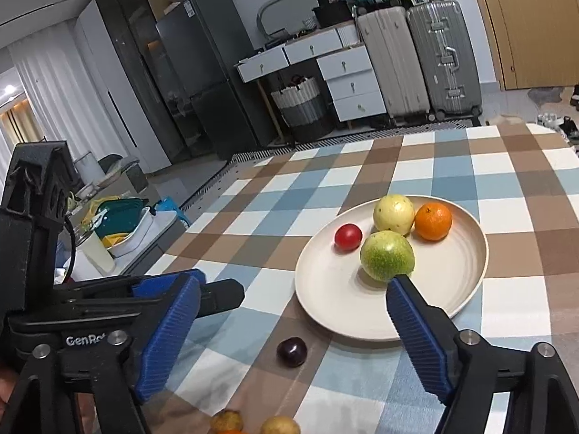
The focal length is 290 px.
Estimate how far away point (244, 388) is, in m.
0.236
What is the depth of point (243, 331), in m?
0.302
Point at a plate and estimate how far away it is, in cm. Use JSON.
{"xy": [336, 291], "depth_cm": 30.0}
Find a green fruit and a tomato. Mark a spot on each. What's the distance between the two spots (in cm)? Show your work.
Green fruit: at (386, 255), depth ≈ 26.4 cm
Tomato: at (349, 236), depth ≈ 33.6 cm
Offset across the image ≈ 2.5 cm
Depth offset = 33.6 − 26.4 = 7.2 cm
Distance = √(offset across the image² + depth offset²) = √(2.5² + 7.2²) = 7.6 cm
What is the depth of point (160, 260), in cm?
51.3
